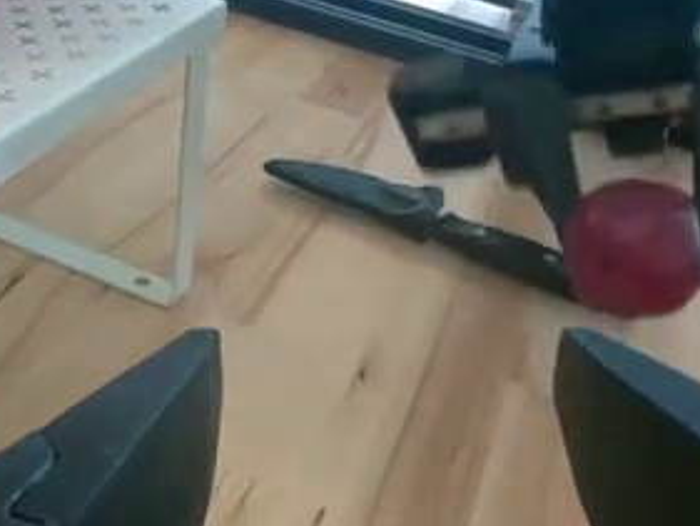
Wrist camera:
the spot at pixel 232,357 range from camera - 33.5 cm.
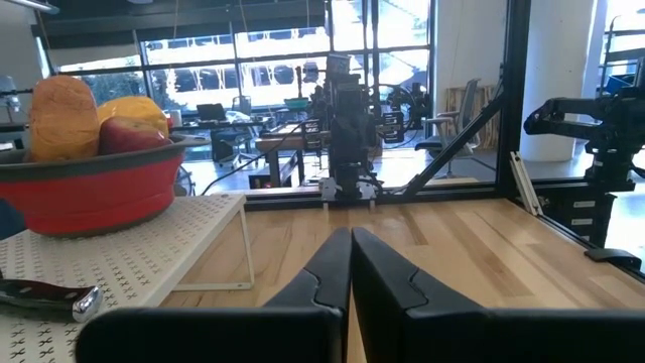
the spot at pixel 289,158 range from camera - 287.9 cm.
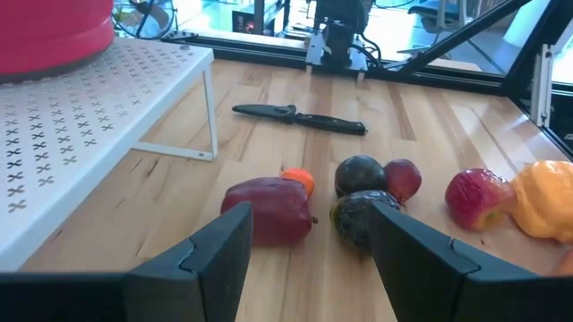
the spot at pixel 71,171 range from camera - 14.4 cm.
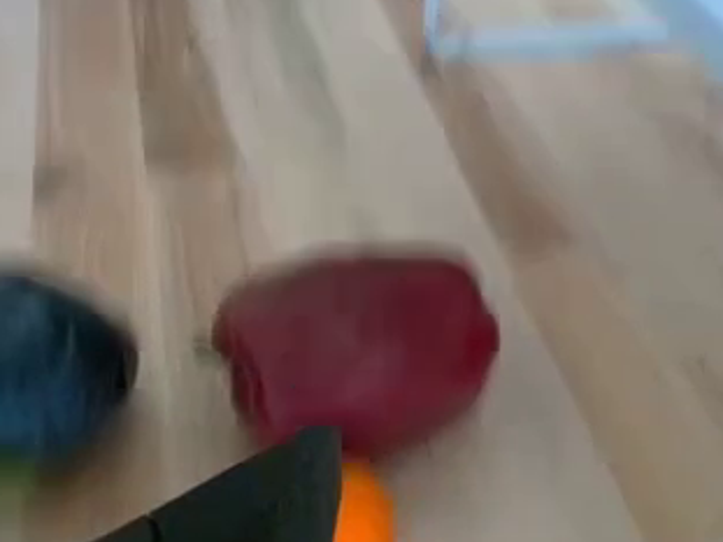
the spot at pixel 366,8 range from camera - 43.5 cm.
